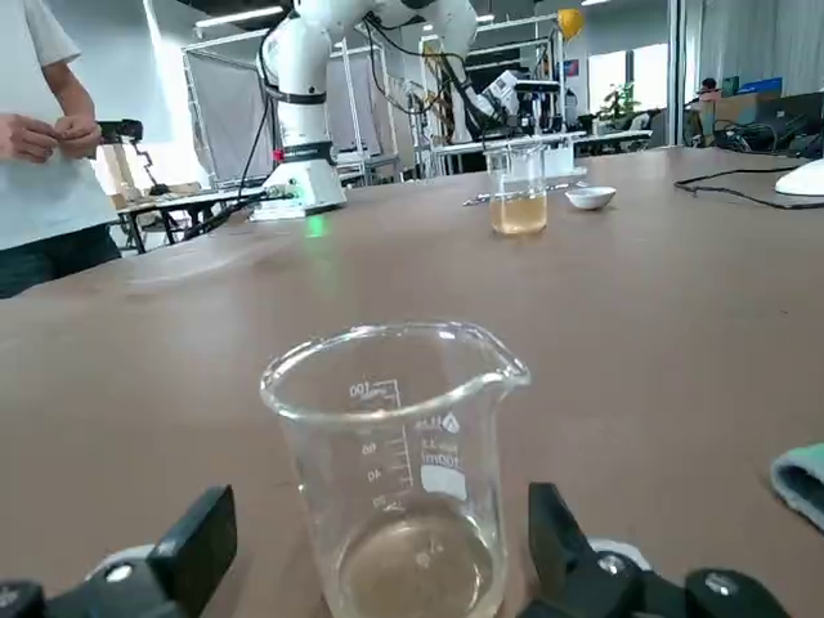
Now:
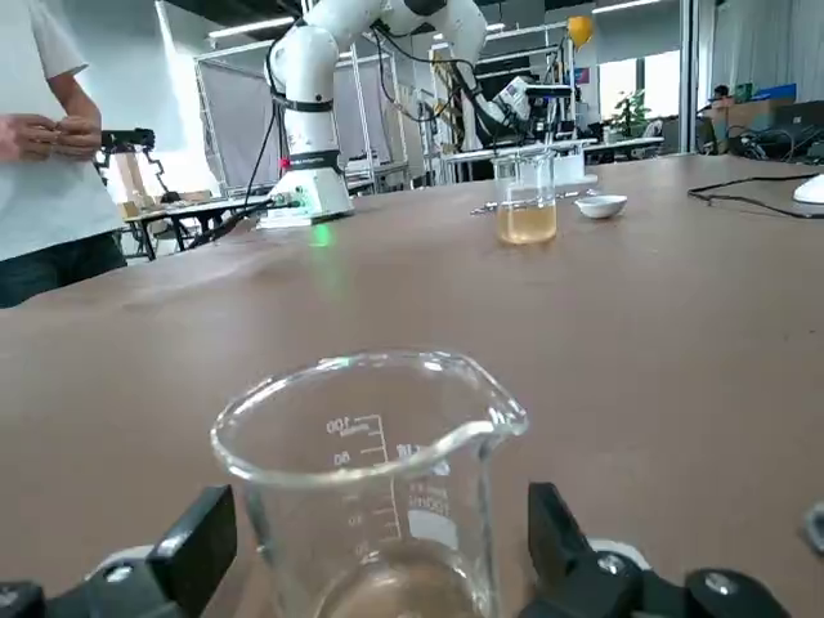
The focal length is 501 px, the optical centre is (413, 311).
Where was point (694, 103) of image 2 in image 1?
[682, 97]
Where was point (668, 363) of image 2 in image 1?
[653, 342]
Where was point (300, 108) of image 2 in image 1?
[294, 101]
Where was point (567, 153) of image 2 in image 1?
[557, 146]
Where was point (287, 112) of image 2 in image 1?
[280, 104]
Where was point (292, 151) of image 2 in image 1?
[286, 143]
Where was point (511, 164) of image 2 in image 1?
[503, 156]
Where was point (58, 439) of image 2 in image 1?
[75, 418]
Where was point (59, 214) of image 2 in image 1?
[51, 206]
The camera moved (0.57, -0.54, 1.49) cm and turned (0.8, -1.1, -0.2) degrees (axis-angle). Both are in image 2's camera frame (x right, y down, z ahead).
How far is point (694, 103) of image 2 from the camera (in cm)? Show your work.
In image 1: (682, 97)
Lens distortion: small
Corrected for the turn = (682, 97) rotated by (-0.8, 1.1, 0.2) degrees = (694, 104)
Shift in y = 104 − 103 = 1 px, too small to triangulate
Depth ≈ 151.7 cm
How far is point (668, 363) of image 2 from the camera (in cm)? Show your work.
In image 1: (653, 342)
Lens distortion: small
Corrected for the turn = (653, 342) rotated by (-0.8, 1.1, 0.2) degrees = (665, 350)
Shift in y = 350 − 363 = -13 px
Pixels from centre = 350 − 311 = 39 px
Depth = (focal length × move down − pixels from centre × move ahead) ÷ shift = (501 × (-0.54) − 39 × 1.49) ÷ (-13) = (-270.54 − 58.11) ÷ (-13) = -328.65 ÷ (-13) = 25.3 cm
